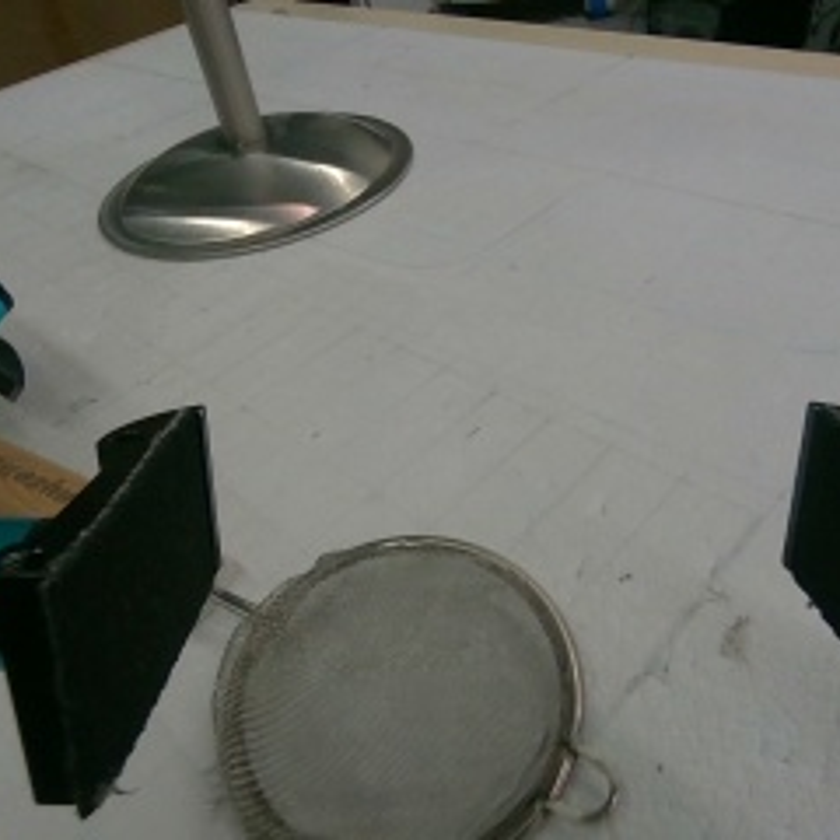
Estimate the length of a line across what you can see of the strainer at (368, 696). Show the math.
Actual span ≈ 7.5 cm
Endpoints: (215, 713), (580, 673)
Apparent span = √((580 − 215)² + (713 − 673)²) = 367 px
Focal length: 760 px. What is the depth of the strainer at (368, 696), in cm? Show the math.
Depth = focal length × actual span / apparent span = 760 × 7.5 / 367 = 15.5 cm
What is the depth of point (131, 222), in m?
0.335
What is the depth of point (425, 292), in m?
0.263
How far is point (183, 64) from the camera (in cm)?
53.3
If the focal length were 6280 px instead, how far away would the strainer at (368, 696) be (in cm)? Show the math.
Depth = focal length × actual span / apparent span = 6280 × 7.5 / 367 = 128.3 cm
